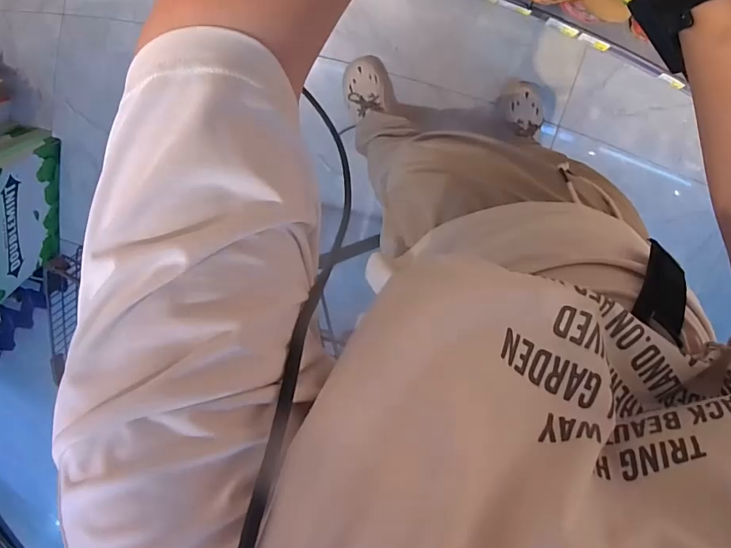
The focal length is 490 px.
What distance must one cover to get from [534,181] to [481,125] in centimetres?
88.8

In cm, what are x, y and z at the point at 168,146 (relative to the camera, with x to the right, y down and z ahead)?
(-7.3, -4.5, 16.4)

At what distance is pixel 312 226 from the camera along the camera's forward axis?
21.7 centimetres

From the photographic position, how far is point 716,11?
0.696 feet

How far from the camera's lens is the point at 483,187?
1.670 feet

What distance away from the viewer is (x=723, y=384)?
0.839 ft

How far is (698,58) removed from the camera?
9.41 inches

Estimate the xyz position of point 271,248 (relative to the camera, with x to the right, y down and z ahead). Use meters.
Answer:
(-0.036, -0.010, 0.184)

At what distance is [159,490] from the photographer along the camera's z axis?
131 millimetres

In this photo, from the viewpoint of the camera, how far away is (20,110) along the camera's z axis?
1314mm

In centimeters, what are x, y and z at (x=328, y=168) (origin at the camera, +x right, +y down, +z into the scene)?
(-10.9, -29.8, 135.6)

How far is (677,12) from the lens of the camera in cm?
23.9

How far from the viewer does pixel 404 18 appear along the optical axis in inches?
45.12
